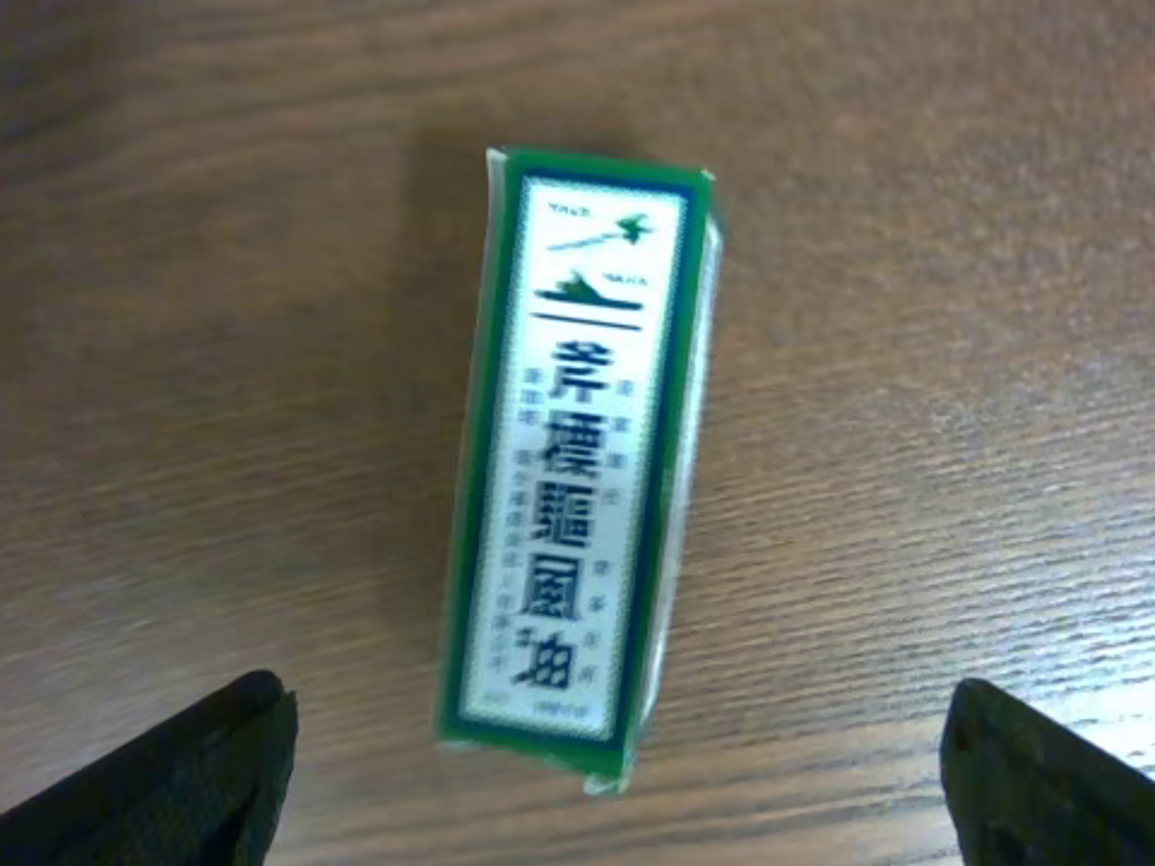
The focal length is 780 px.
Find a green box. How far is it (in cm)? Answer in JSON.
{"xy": [602, 253], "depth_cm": 11.8}
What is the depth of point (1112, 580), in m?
0.142
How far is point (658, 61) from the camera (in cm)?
14.3
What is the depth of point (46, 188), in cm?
15.0
